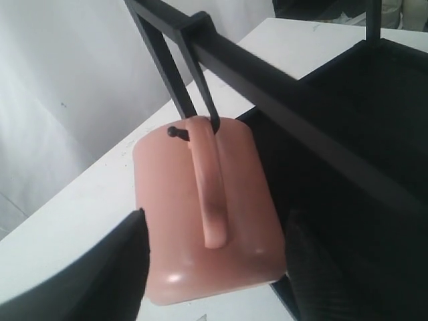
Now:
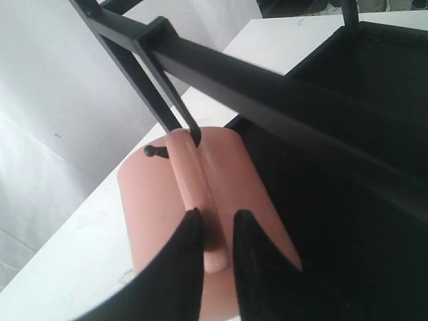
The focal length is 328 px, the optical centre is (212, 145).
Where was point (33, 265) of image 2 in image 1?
[24, 228]
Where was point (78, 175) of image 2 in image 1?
[78, 147]
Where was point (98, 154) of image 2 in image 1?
[101, 129]
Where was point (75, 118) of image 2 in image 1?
[83, 90]
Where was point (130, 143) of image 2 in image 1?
[133, 123]
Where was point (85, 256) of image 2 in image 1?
[77, 226]
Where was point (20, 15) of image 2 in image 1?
out of view
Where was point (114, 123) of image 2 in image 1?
[120, 101]
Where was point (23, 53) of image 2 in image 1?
[41, 18]
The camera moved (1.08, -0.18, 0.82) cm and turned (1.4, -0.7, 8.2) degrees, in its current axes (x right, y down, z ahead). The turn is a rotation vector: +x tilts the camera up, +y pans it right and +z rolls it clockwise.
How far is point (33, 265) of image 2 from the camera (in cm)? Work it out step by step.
Same point in image 1: (24, 228)
Lens distortion: small
Without the rotation = (24, 228) rotated by (-1.4, 0.7, -8.2) degrees = (42, 262)
Shift in x = 42 − 33 = 9 px, too small to triangulate
Depth by eye ≈ 56.5 cm
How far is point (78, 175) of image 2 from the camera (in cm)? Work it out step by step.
Same point in image 1: (78, 147)
Lens distortion: small
Without the rotation = (78, 147) rotated by (-1.4, 0.7, -8.2) degrees = (85, 174)
Shift in x = 85 − 78 = 7 px, too small to triangulate
Depth by eye ≈ 68.6 cm
